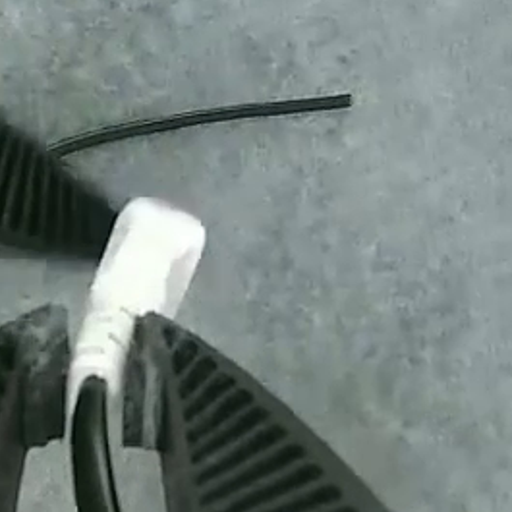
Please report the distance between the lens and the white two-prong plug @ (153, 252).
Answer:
Roughly 14.3 centimetres.
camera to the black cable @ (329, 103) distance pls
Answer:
The camera is 33.3 centimetres from the black cable @ (329, 103).
